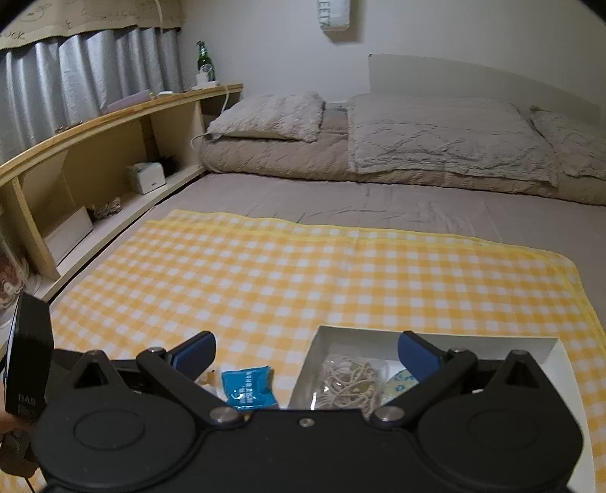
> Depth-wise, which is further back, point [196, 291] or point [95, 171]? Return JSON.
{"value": "point [95, 171]"}
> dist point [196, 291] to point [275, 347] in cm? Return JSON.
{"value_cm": 18.6}
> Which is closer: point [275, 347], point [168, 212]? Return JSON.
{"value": "point [275, 347]"}
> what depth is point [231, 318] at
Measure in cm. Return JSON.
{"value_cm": 40.6}
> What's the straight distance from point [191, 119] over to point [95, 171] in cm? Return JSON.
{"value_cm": 39.3}
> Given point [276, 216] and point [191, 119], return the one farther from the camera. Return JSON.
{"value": "point [191, 119]"}
